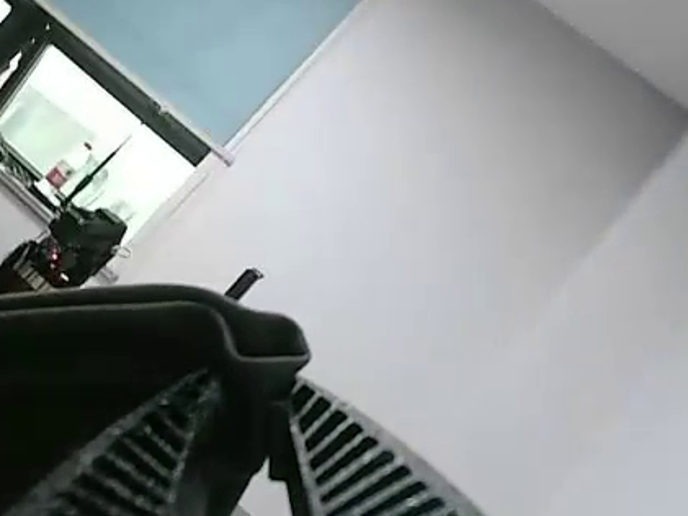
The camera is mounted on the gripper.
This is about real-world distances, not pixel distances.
Tell me how far it is between point (366, 273) and point (549, 454).
2.2 feet

Find the distance between point (651, 72) and the camera.
6.6 feet

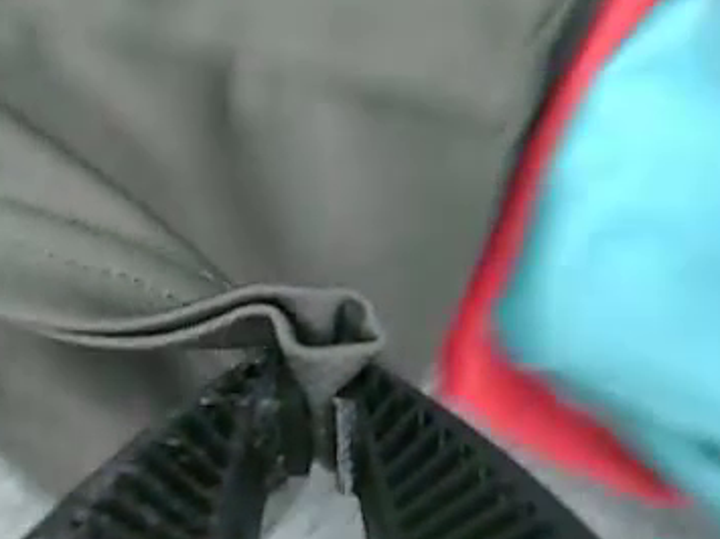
Tell me how far it is between point (412, 262) and point (544, 234).
0.1 feet

Find the distance between point (412, 262) and the camera.
0.7 feet

